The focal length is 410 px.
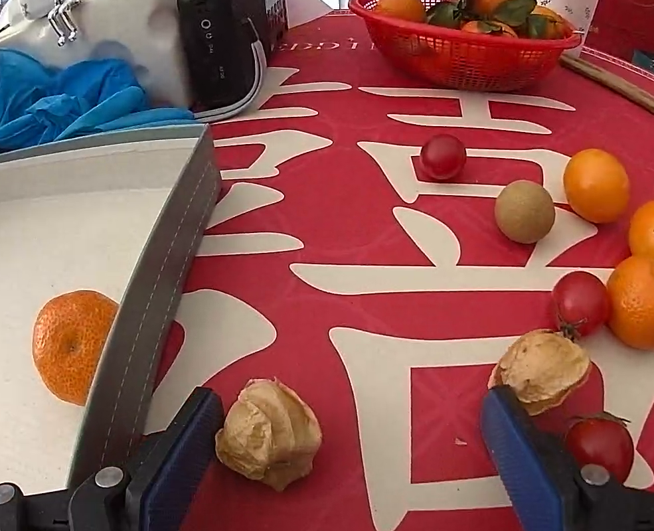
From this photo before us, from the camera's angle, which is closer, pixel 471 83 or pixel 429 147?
pixel 429 147

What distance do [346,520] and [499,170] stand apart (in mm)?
170

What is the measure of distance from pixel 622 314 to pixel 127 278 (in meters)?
0.188

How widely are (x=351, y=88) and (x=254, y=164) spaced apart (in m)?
0.098

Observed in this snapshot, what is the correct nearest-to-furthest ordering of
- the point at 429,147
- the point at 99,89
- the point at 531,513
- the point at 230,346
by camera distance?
the point at 531,513 → the point at 230,346 → the point at 429,147 → the point at 99,89

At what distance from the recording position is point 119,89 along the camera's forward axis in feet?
0.683

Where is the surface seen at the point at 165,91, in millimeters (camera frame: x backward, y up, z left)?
(-230, 111, 104)

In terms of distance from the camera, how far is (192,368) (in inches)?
5.16

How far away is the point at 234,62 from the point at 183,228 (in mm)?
131

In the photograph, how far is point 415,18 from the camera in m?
0.224

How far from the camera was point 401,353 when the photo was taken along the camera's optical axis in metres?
0.129

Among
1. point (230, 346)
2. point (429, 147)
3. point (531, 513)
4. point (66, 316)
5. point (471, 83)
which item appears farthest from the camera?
point (471, 83)

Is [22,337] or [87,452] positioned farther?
[22,337]

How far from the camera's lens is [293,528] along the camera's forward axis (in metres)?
0.096

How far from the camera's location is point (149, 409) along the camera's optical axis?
121 mm

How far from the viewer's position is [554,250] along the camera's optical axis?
0.498 feet

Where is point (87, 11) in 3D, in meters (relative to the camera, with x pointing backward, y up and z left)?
(-0.181, 0.156, 0.148)

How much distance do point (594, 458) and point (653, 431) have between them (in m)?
0.043

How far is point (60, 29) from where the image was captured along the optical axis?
183mm

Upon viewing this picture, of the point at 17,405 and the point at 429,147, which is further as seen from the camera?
the point at 429,147

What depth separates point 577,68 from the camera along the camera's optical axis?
271 millimetres

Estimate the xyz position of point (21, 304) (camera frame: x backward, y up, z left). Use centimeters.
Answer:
(-15.0, -1.6, 14.3)

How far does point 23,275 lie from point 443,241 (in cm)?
19.8
